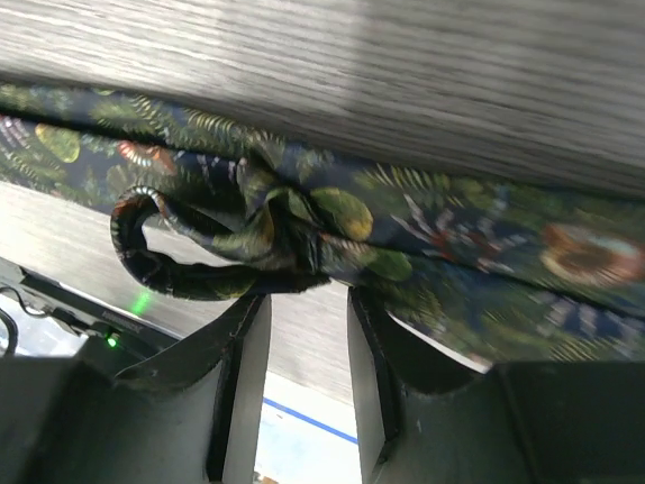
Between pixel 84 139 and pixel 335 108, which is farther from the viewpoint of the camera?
pixel 84 139

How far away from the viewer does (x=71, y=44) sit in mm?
121

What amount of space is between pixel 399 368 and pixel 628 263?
53 millimetres

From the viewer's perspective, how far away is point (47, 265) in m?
0.31

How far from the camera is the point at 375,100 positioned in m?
0.10

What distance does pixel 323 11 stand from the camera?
0.285ft

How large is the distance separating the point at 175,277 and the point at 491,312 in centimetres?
8.9

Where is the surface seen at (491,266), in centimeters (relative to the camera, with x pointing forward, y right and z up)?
(10.5, 4.0, -0.6)

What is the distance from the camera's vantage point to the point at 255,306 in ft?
0.39

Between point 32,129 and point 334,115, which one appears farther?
point 32,129

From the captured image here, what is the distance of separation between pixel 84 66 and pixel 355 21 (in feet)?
0.28

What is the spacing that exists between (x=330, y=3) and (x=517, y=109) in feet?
0.14

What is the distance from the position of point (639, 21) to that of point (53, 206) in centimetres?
23.8

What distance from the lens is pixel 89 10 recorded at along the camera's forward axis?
0.358 feet

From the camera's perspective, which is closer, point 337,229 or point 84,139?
point 337,229

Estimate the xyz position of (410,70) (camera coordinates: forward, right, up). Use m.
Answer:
(0.089, 0.018, 0.035)

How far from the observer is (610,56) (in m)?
0.07

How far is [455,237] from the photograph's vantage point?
0.338 ft

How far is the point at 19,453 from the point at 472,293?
4.01 inches

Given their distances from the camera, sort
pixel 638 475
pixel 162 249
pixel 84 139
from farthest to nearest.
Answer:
pixel 162 249 > pixel 84 139 > pixel 638 475

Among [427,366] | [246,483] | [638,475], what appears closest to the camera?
[638,475]

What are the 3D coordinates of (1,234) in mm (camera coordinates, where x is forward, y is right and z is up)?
(291, -217, 5)

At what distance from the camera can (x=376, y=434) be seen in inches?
2.94
